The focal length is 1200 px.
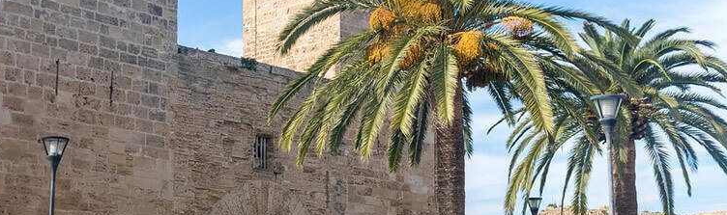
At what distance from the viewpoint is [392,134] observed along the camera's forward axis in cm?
1398

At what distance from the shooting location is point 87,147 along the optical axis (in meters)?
13.7

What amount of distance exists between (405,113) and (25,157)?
4213mm

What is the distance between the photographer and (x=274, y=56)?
19047mm

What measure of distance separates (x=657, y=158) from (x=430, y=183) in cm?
353

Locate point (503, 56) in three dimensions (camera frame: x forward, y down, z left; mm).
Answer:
(12929, -552, -1505)

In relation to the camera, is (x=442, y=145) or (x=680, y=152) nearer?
(x=442, y=145)

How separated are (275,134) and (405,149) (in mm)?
2713

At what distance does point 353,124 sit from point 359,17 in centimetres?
205

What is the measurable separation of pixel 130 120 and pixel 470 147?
5.06 metres

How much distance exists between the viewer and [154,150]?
14.5 m

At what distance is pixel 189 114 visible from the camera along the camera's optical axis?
1510 cm

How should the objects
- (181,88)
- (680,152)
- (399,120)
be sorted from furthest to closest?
(680,152) → (181,88) → (399,120)

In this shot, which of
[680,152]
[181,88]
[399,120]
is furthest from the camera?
[680,152]

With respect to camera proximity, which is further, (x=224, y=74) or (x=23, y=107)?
(x=224, y=74)

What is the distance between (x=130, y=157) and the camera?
46.4 ft

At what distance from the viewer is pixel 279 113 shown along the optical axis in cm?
1676

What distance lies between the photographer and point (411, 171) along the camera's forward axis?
18.7 metres

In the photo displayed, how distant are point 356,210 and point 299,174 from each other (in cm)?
128

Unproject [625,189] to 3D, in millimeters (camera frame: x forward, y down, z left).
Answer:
(17445, 1192, -3791)

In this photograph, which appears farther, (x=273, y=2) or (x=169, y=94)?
(x=273, y=2)

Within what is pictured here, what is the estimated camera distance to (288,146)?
46.1ft

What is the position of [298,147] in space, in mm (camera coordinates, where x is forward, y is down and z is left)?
(16719, 568, 913)
